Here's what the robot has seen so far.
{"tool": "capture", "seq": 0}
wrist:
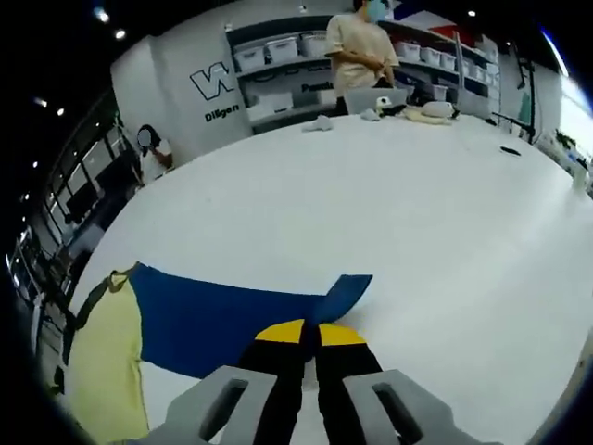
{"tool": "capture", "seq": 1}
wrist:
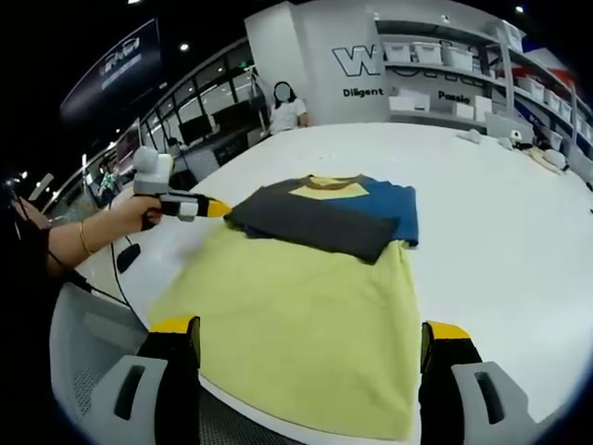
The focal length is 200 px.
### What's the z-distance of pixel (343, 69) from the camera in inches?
About 73.3 inches.

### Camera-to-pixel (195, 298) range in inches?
About 9.6 inches.

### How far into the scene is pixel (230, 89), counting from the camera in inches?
About 111.5 inches.

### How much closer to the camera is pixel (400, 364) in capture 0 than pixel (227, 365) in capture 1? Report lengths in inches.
1.4 inches.

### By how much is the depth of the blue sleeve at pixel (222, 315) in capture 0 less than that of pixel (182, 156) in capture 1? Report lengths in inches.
73.6 inches.

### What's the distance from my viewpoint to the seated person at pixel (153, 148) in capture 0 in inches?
About 58.9 inches.

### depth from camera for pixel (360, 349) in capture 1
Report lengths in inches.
About 6.2 inches.

